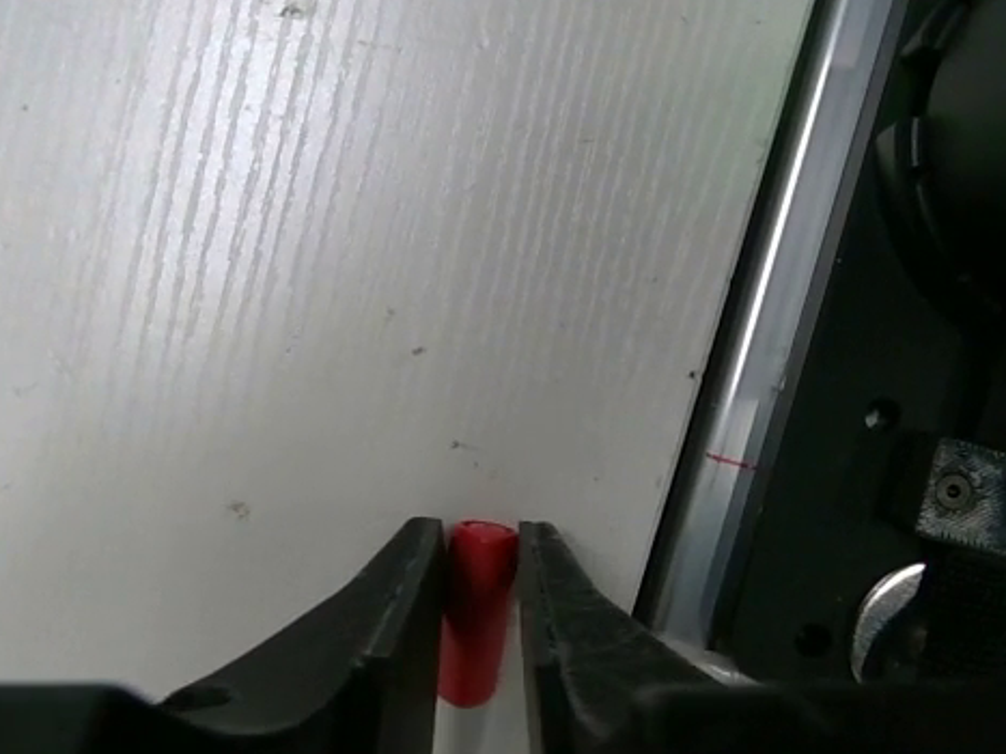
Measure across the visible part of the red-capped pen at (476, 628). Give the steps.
Real size ~ 3.3 cm
Edges: (469, 708), (486, 521)
Size in pixels = sqrt((486 - 469)**2 + (708 - 521)**2) = 188 px
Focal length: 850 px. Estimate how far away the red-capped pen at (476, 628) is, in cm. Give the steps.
Depth = focal length * real size / size in pixels = 850 * 3.3 / 188 = 14.9 cm
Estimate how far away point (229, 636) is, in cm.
15.3
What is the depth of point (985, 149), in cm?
10.9
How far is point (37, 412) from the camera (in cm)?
15.0
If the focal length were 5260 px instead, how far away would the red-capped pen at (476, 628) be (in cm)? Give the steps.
Depth = focal length * real size / size in pixels = 5260 * 3.3 / 188 = 92.3 cm
